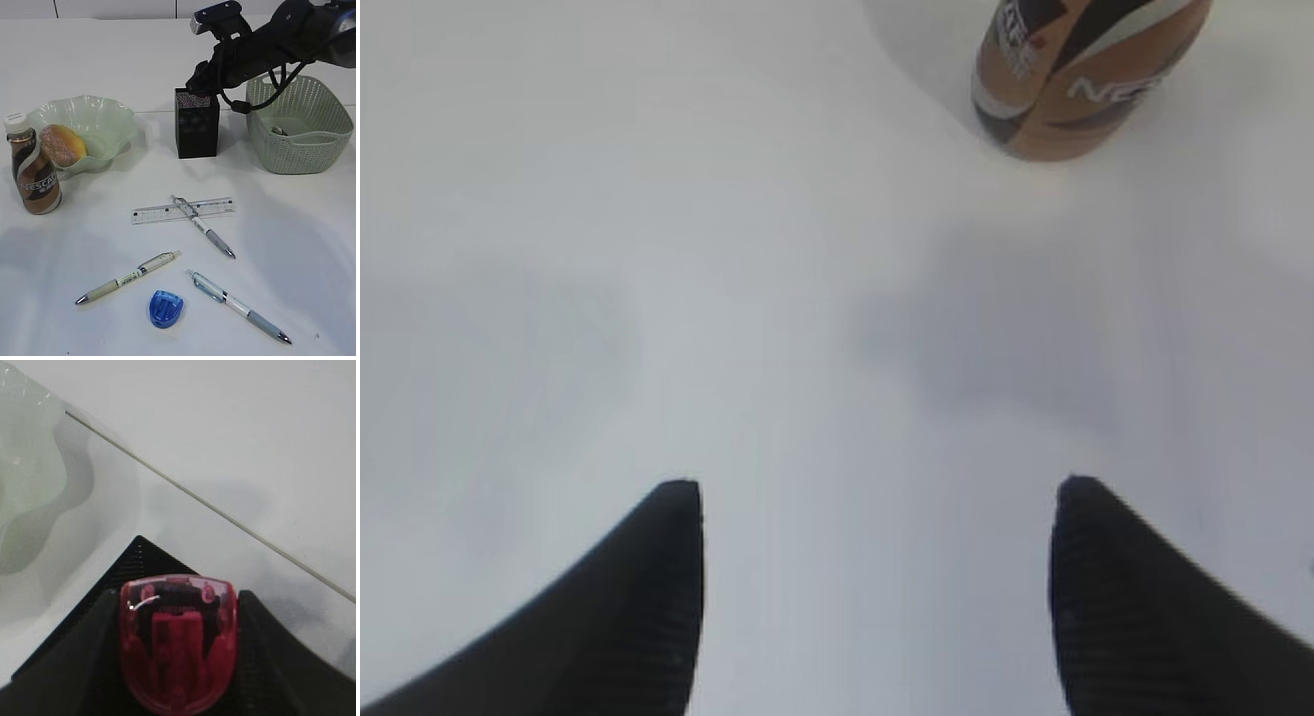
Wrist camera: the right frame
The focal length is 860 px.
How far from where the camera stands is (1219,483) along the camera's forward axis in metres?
0.306

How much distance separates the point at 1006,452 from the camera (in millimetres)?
304

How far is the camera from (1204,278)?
12.53 inches

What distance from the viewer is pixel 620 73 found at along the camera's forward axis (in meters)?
0.318

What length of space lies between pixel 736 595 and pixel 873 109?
180 millimetres

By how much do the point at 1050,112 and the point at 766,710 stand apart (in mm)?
213

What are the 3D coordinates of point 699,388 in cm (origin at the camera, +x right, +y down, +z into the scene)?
(-4.8, 1.0, 30.2)

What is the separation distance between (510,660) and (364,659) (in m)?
0.246

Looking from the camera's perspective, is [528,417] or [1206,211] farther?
[1206,211]

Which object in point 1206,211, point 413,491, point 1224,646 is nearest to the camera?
point 1224,646

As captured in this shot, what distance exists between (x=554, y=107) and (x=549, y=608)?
0.265m

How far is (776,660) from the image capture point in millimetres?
289

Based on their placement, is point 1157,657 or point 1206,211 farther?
point 1206,211

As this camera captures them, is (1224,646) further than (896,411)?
No

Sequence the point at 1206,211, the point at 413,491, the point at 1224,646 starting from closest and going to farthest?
the point at 1224,646, the point at 413,491, the point at 1206,211

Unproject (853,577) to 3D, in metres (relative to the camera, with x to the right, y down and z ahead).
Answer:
(0.006, 0.073, 0.294)

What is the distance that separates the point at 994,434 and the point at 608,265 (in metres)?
0.148

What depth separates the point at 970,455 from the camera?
0.303 meters

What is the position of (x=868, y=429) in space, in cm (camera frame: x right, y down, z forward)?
(1.1, 2.5, 30.2)

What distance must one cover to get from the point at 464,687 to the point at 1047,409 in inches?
10.07

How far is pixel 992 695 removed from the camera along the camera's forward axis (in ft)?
0.954

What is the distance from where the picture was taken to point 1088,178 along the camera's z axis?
322 mm

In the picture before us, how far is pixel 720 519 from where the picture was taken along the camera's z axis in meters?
0.295
